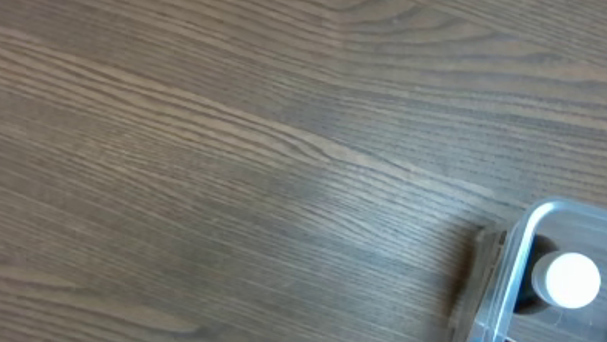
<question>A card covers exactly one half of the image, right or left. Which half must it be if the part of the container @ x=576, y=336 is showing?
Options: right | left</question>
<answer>left</answer>
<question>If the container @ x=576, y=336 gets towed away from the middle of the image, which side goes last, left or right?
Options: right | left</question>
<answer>left</answer>
